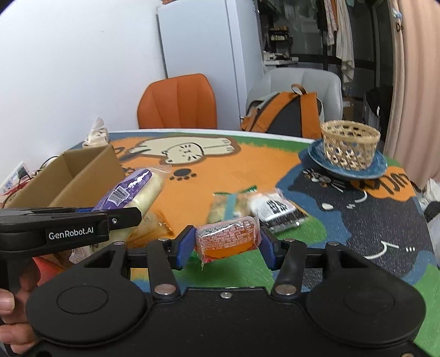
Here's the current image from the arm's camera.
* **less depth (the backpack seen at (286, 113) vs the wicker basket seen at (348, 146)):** wicker basket
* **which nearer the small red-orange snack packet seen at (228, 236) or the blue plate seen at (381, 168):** small red-orange snack packet
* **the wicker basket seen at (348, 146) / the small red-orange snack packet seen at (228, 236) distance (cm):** 26.4
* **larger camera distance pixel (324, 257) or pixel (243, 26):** pixel (243, 26)
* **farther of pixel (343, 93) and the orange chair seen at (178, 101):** pixel (343, 93)
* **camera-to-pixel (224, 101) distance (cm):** 115.3
